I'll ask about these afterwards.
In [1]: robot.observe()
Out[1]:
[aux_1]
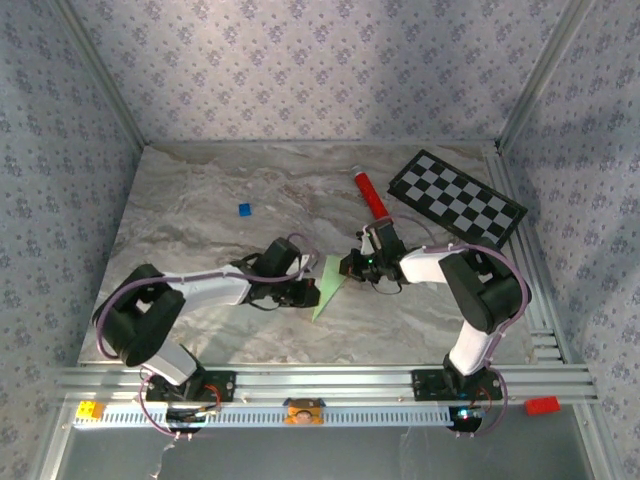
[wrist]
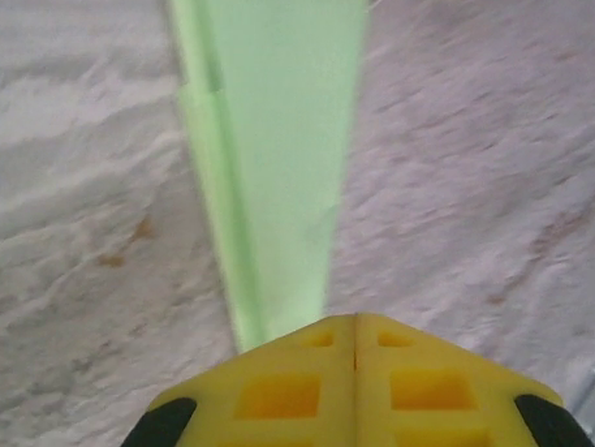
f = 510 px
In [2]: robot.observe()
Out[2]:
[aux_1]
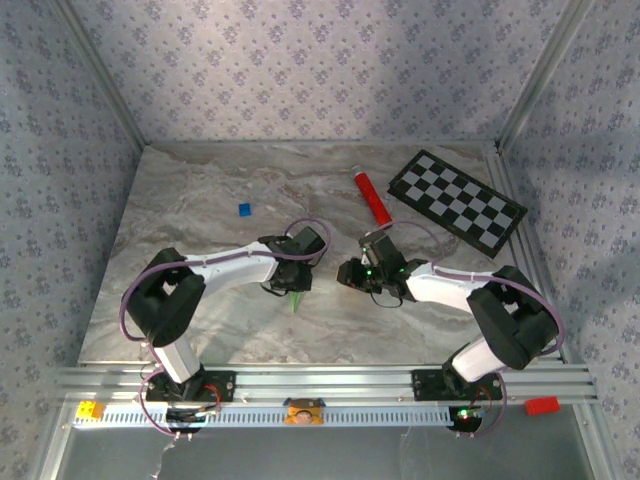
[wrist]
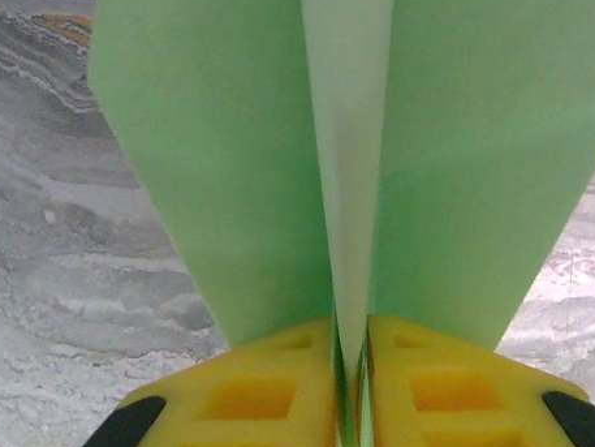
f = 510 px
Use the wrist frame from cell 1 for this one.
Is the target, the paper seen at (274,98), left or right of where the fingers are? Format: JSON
{"result": "left"}

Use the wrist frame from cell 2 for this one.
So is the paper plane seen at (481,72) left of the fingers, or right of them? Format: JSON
{"result": "right"}

